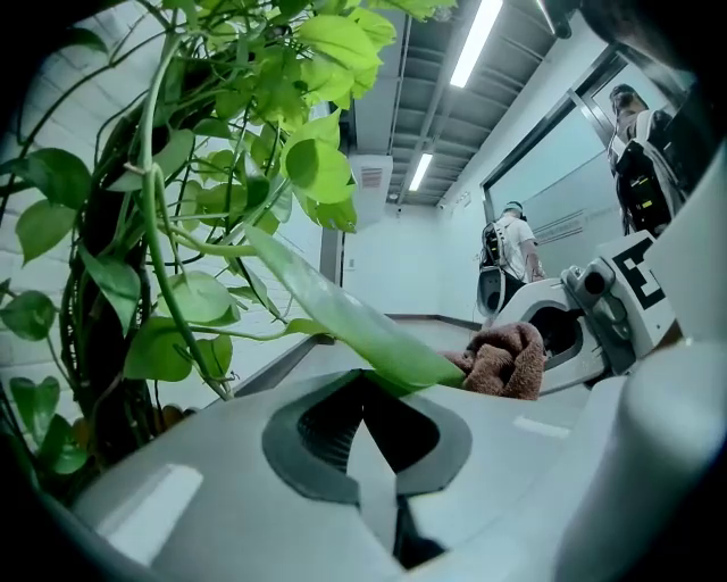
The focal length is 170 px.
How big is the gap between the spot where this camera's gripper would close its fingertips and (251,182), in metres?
0.206

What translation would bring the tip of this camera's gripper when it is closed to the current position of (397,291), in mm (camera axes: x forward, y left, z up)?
(4254, -834, -39)

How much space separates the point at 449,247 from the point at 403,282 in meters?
1.463

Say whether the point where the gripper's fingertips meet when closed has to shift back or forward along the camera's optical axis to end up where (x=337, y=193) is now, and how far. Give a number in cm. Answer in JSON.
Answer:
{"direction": "forward", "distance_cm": 6.3}

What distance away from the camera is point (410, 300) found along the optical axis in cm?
434.8

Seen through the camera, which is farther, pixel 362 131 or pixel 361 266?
pixel 361 266

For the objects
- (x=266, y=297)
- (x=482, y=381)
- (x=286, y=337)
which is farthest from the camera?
(x=286, y=337)

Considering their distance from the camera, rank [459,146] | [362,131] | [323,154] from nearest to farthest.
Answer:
[323,154] → [362,131] → [459,146]

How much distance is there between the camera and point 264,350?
886 millimetres

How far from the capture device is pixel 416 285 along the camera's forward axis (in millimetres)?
4364

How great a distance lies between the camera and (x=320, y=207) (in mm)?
413

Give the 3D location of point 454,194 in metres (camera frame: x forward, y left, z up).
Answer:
(3.587, -2.196, 2.258)

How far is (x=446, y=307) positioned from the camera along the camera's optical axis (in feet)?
13.226

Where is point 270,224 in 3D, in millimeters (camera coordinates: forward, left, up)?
(334, 203, 138)

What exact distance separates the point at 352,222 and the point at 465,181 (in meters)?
4.101

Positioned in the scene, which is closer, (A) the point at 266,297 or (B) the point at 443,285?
(A) the point at 266,297

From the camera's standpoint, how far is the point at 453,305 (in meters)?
3.736

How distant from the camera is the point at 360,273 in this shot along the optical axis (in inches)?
173.52

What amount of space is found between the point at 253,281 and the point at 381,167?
3.222 meters

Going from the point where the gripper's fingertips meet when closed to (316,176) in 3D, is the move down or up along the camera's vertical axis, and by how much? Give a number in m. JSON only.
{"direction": "up", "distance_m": 0.172}

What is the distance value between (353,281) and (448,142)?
3.694 m

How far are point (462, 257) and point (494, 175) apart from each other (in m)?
1.757

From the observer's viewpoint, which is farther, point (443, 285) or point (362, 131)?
point (443, 285)

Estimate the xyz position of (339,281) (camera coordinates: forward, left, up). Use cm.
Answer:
(221.9, 32.9, 8.7)

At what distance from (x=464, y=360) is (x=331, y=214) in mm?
431

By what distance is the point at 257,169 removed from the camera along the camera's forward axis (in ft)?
0.488

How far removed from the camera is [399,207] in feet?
14.921
